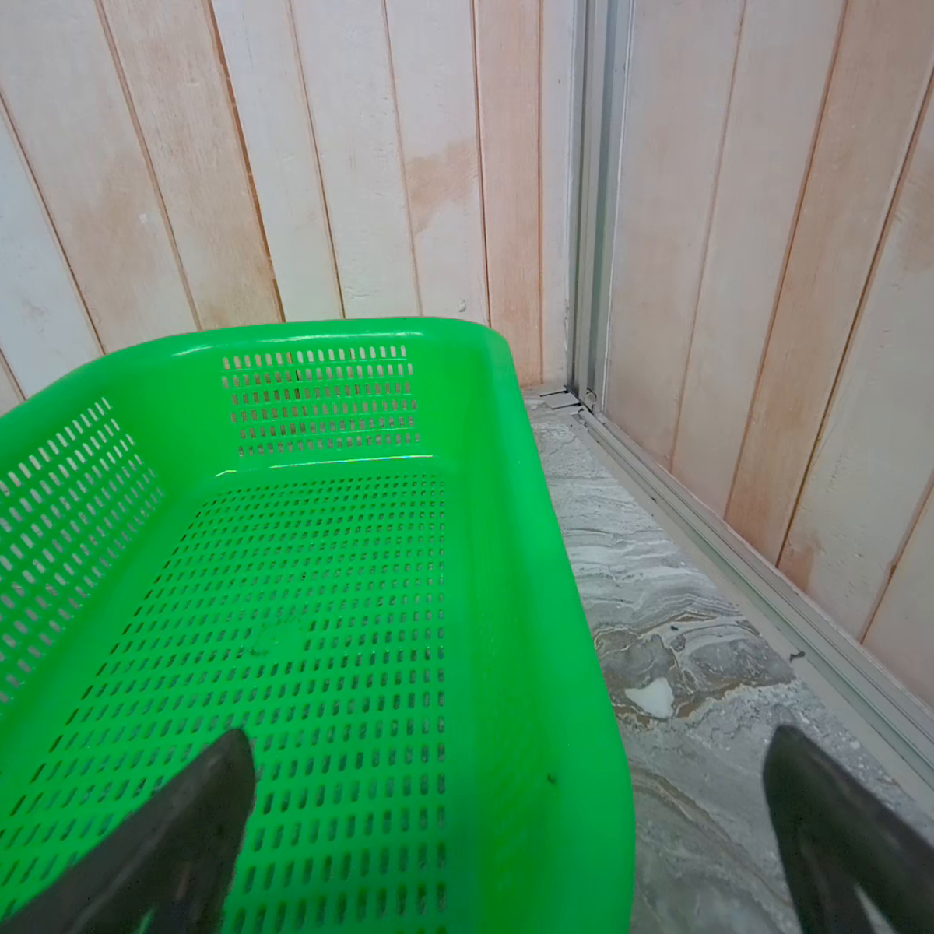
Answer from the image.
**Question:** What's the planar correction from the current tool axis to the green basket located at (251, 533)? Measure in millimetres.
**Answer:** To center the green basket located at (251, 533) on the tool axis, the gripper moves 170 mm to the left and 100 mm down.

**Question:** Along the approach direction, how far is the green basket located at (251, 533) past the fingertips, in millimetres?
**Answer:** Still 215 mm.

